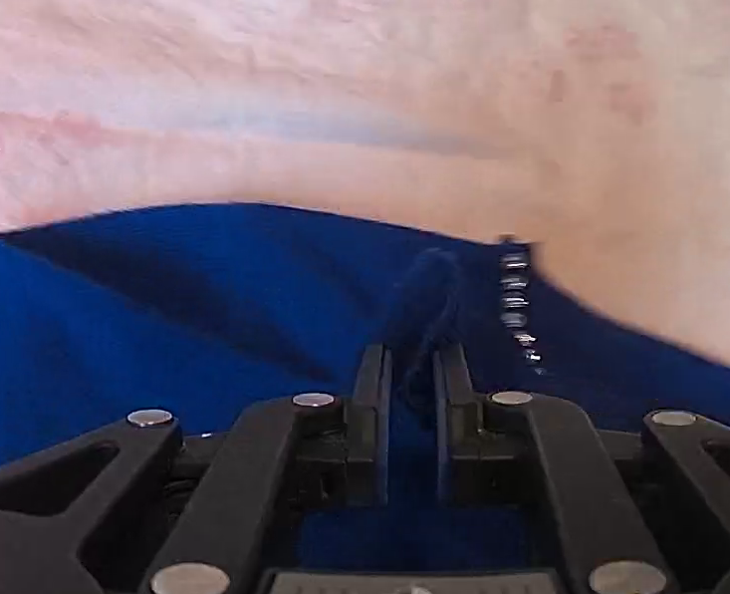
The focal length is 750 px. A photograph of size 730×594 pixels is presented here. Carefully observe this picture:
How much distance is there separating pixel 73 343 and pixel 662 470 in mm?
136

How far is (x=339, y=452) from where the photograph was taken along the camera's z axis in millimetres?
101

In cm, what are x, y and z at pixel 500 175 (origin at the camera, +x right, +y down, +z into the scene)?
(4.9, -4.3, 26.6)

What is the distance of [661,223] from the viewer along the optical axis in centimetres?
28.8

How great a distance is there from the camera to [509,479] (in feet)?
0.33

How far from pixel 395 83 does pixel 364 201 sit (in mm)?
56

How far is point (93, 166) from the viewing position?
0.21m

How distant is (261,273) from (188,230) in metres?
0.02

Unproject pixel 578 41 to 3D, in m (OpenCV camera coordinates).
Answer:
(0.099, -0.118, 0.323)

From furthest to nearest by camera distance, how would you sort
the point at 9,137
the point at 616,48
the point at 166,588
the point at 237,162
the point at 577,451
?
the point at 616,48, the point at 237,162, the point at 9,137, the point at 577,451, the point at 166,588

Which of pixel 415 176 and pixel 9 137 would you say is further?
pixel 415 176

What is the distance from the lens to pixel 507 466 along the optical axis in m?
0.10

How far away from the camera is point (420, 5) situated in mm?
291

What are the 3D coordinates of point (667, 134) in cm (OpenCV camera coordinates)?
(13.9, -7.2, 31.8)

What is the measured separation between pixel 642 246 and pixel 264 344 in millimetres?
159

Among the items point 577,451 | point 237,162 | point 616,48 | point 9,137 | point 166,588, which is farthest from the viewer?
point 616,48

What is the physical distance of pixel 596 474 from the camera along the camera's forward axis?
0.267 ft

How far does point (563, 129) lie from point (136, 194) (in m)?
0.17

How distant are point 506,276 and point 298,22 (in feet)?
0.39

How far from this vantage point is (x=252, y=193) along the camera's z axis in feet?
0.74

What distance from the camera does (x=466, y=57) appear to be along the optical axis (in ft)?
0.94

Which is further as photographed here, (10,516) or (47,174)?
(47,174)

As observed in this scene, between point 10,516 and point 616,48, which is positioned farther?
point 616,48
